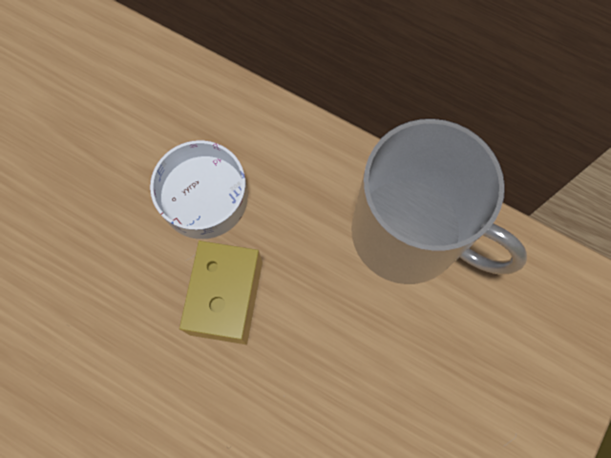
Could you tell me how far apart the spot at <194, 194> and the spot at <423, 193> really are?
~185 millimeters.
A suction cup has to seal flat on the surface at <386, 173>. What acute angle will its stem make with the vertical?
~90 deg.
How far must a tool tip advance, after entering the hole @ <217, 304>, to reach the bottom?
~7 millimeters.
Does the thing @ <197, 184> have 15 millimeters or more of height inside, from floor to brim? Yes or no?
Yes.
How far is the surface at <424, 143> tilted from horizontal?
~90 deg.
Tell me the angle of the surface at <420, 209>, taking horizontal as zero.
~0 deg.
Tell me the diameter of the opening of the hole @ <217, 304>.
~11 millimeters.
